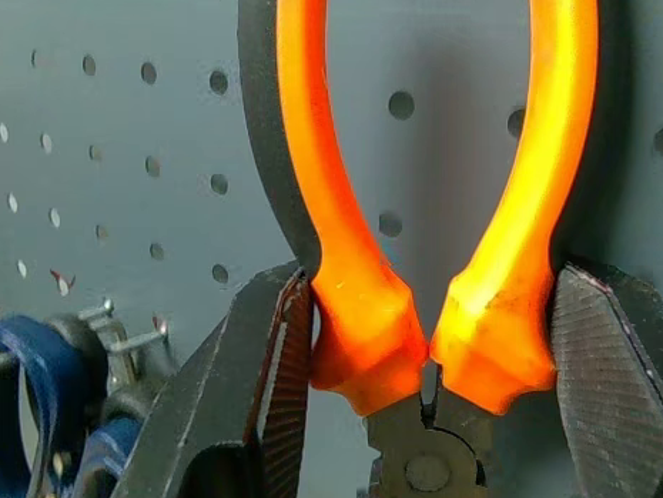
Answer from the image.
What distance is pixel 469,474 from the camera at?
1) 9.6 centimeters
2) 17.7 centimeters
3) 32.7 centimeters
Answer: 1
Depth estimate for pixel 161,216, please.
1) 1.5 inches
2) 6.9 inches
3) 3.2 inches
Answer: 2
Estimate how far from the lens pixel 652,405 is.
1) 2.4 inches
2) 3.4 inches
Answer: 1
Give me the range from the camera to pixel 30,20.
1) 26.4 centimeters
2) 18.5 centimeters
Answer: 2
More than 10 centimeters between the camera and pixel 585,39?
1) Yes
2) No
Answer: 2
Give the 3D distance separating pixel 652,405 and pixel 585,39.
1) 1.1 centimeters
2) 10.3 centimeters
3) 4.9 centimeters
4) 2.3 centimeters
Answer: 3
